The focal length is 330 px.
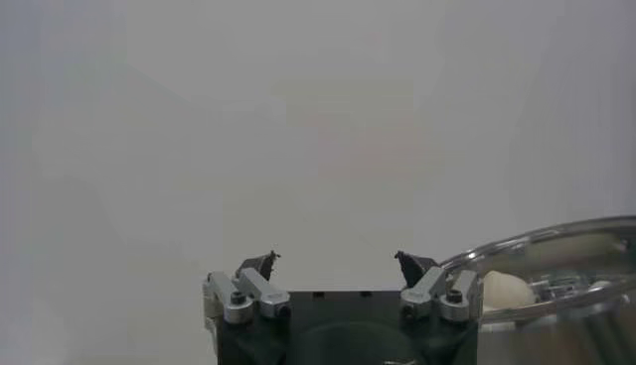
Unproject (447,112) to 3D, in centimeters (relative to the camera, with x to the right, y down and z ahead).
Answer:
(27.1, -15.1, 69.0)

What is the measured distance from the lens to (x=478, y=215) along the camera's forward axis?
0.69 m

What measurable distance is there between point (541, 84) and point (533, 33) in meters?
0.11

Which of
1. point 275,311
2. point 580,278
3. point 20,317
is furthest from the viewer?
point 20,317

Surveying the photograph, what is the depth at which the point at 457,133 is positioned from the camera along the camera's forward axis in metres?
0.69

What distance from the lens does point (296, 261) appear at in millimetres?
666

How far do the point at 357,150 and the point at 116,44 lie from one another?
1.717 feet

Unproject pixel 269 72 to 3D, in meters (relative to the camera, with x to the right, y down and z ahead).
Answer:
(-0.102, -0.227, 0.667)

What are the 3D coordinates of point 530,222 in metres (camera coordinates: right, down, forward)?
(0.450, 0.083, 0.693)

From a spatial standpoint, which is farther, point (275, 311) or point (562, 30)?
point (562, 30)

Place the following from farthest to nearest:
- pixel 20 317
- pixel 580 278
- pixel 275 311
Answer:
1. pixel 20 317
2. pixel 580 278
3. pixel 275 311

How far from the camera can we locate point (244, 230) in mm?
661

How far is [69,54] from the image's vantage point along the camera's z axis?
24.98 inches

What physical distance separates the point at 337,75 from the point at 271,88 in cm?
13.8

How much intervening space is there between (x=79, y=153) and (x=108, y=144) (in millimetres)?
58

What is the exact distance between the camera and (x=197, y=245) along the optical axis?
25.76 inches

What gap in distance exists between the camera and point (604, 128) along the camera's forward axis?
2.318ft

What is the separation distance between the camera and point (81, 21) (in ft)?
2.08

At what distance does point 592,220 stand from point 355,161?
0.39m

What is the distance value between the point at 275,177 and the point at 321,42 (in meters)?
0.29

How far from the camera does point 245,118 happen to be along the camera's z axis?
0.66 meters

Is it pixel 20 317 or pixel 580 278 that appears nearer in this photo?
pixel 580 278

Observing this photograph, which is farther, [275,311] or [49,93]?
[49,93]
